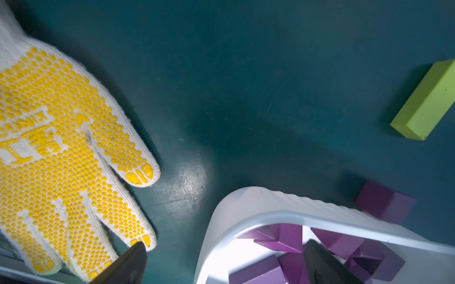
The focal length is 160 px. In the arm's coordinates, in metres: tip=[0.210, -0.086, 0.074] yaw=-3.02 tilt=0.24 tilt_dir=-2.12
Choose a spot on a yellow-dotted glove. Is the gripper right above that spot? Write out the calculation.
Yellow-dotted glove: pixel (62, 147)
Spot straight below the gripper: (224, 242)
Offset right in the image ≈ -0.120 m
Offset up in the image ≈ 0.046 m
Image right, in the arm's axes = (cos(yaw), sin(yaw)) = (cos(-3.02), sin(-3.02)) = (-0.993, -0.121)
Image up, in the arm's axes = (-sin(yaw), cos(yaw)) = (0.121, -0.993)
Move = offset right * image right + offset up * image up = -0.120 * (-0.993, -0.121) + 0.046 * (0.121, -0.993) = (0.125, -0.031) m
Goal = tip + move = (0.210, -0.086) + (0.125, -0.031) = (0.335, -0.117) m
Length of the move = sqrt(0.125^2 + (-0.031)^2) = 0.129 m
Lined up (within 0.02 m)? 0.129 >= 0.02, so no
